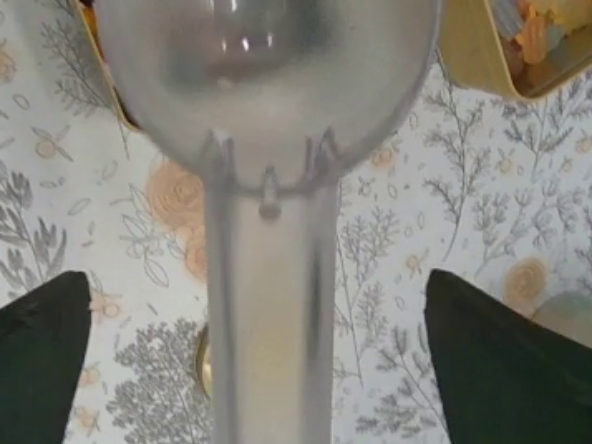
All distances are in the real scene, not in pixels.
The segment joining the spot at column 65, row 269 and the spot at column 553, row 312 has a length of 0.344 m.
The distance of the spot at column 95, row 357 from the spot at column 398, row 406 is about 0.222 m.
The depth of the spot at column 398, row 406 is 0.472 m.
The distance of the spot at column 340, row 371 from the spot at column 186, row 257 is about 0.142 m.
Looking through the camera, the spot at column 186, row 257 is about 0.367 m away.
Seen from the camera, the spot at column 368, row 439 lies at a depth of 0.471 m.
